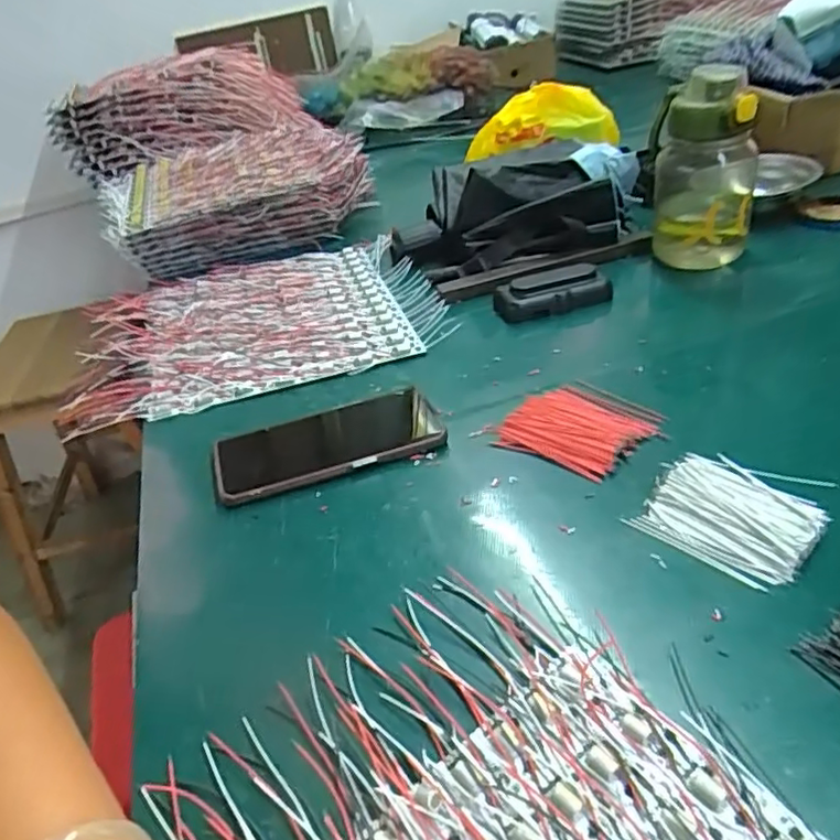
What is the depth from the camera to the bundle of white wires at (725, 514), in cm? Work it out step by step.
Opposite edges: (656, 480), (809, 556)
Actual size across the view ≈ 10.0 cm
Apparent size = √((809 - 656)² + (556 - 480)²) = 171 px
Focal length ≈ 670 px
Distance from the camera = focal length × actual size / apparent size = 670 × 10.0 / 171 = 39.2 cm
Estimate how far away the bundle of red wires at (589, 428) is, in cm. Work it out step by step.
Opposite edges: (494, 444), (662, 418)
Actual size across the view ≈ 12.0 cm
Apparent size = √((662 - 494)² + (444 - 418)²) = 170 px
Distance from the camera = focal length × actual size / apparent size = 670 × 12.0 / 170 = 47.3 cm
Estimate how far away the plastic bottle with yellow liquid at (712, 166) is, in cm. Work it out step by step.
Opposite edges: (714, 63), (697, 270)
Actual size across the view ≈ 19.2 cm
Apparent size = √((714 - 697)² + (270 - 63)²) = 208 px
Distance from the camera = focal length × actual size / apparent size = 670 × 19.2 / 208 = 61.8 cm
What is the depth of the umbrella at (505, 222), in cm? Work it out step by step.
Opposite edges: (392, 234), (636, 181)
Actual size across the view ≈ 25.9 cm
Apparent size = √((636 - 392)² + (234 - 181)²) = 250 px
Distance from the camera = focal length × actual size / apparent size = 670 × 25.9 / 250 = 69.4 cm
